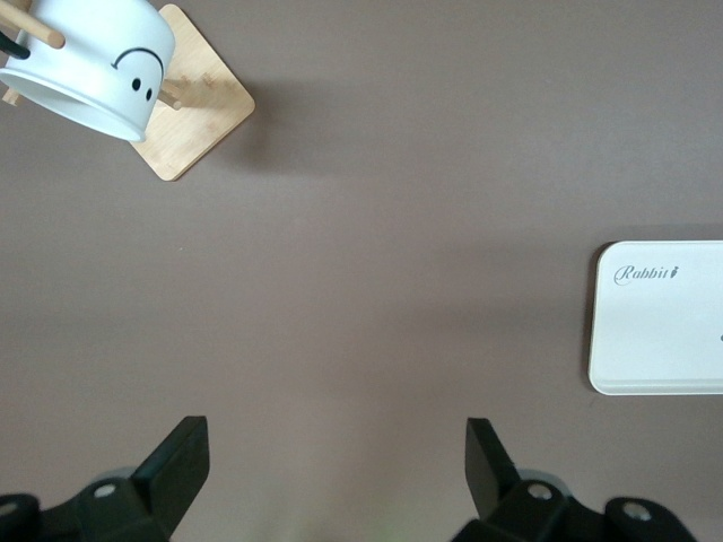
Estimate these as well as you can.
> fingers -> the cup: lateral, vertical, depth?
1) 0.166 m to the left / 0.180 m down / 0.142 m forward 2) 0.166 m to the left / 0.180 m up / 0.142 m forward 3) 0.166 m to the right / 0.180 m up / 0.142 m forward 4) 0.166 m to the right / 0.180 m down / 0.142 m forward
2
